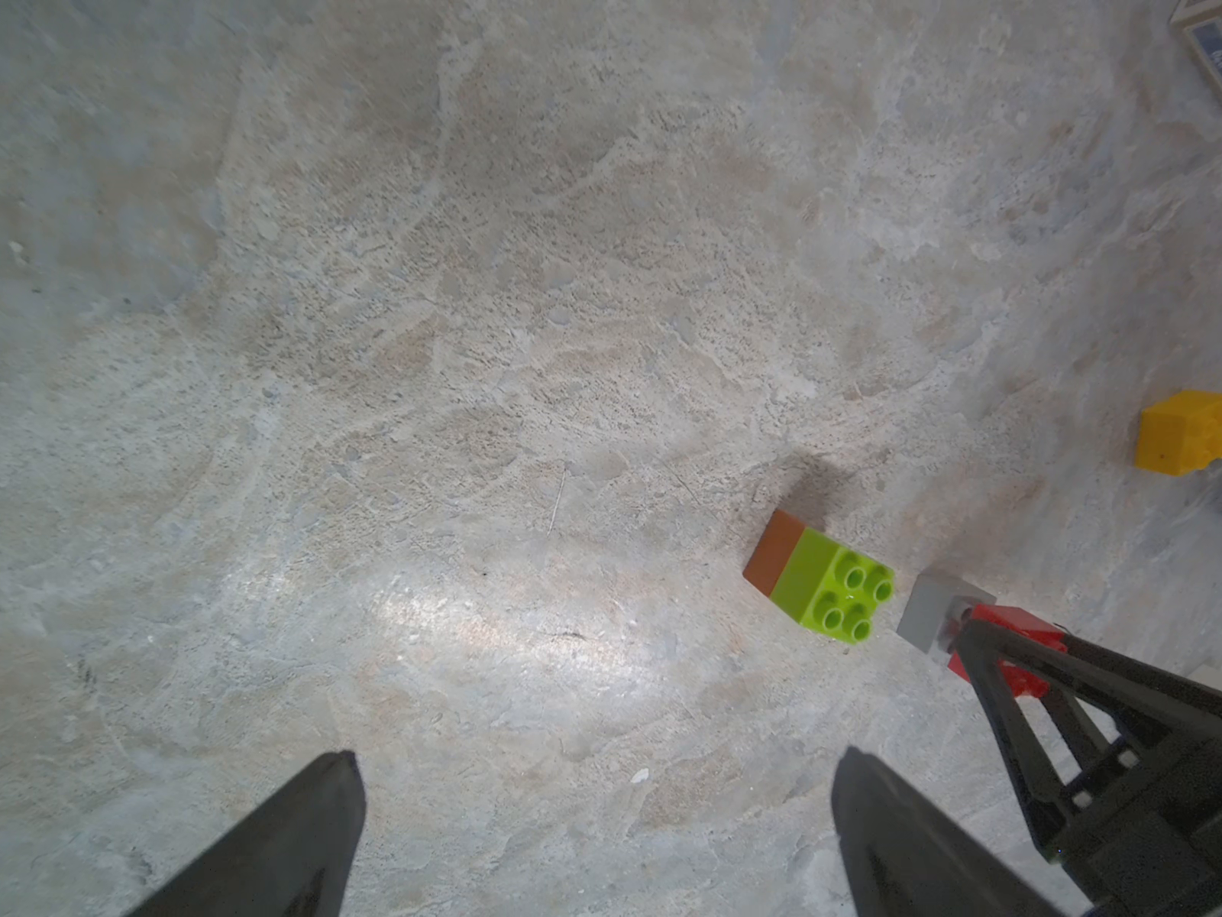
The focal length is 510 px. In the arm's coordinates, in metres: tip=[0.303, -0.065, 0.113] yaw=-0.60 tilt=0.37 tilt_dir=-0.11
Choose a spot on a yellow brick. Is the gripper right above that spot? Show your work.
Yellow brick: at (1188, 434)
Where the gripper would land: (511, 551)
Error right in the image ≈ 0.327 m
Error up in the image ≈ 0.023 m
Image right, in the arm's axes = (cos(yaw), sin(yaw)) = (cos(-0.60), sin(-0.60)) = (0.825, -0.565)
Image up, in the arm's axes = (-sin(yaw), cos(yaw)) = (0.565, 0.825)
Move = error right × image right + error up × image up = 0.327 × (0.825, -0.565) + 0.023 × (0.565, 0.825) = (0.283, -0.166) m
New position = tip + move = (0.303, -0.065) + (0.283, -0.166) = (0.586, -0.231) m
Length of the move = √(0.283² + (-0.166)²) = 0.328 m
Lined up (within 0.02 m)? 0.328 ≥ 0.02, so no
